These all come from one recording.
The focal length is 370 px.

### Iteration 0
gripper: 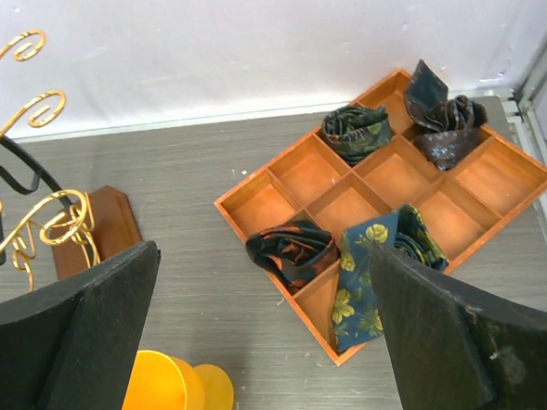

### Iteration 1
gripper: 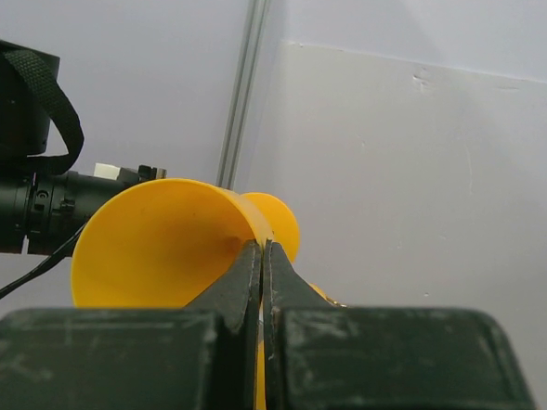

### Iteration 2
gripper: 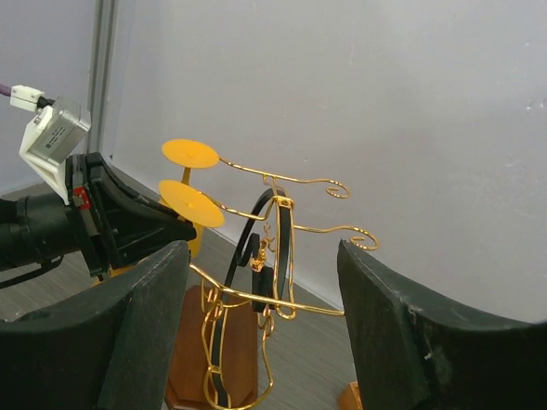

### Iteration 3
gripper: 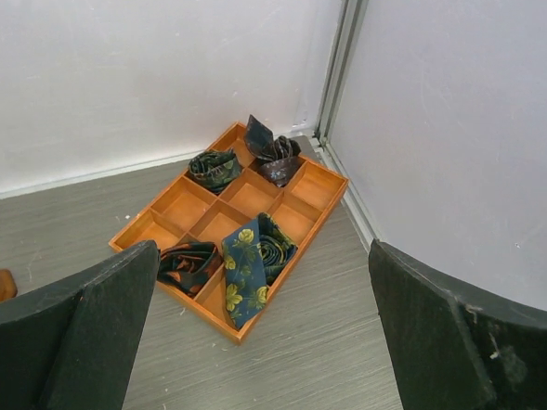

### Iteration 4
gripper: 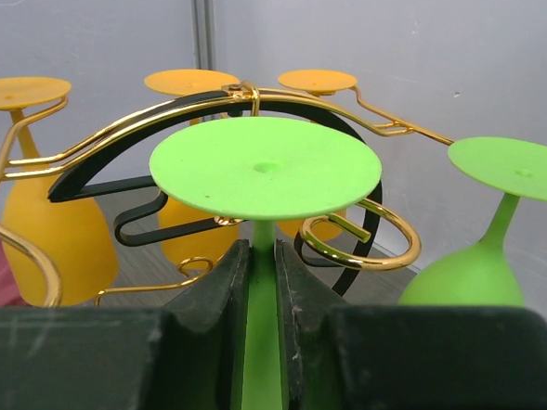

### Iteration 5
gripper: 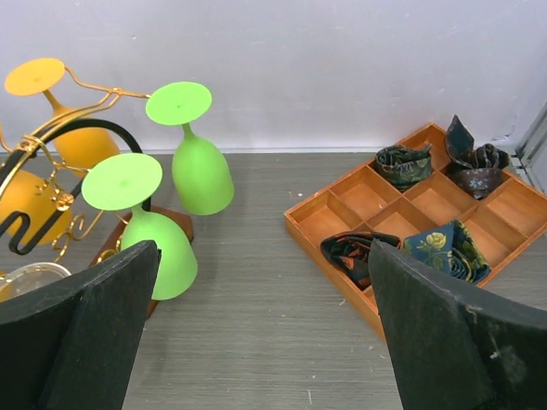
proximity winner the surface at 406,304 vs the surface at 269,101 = the surface at 406,304
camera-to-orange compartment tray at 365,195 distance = 0.644 metres
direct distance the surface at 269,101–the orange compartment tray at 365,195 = 0.241 metres
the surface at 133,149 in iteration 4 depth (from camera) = 0.717 metres
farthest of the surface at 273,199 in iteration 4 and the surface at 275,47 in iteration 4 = the surface at 275,47 in iteration 4
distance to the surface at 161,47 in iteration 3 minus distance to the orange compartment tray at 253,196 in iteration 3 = -0.121 metres
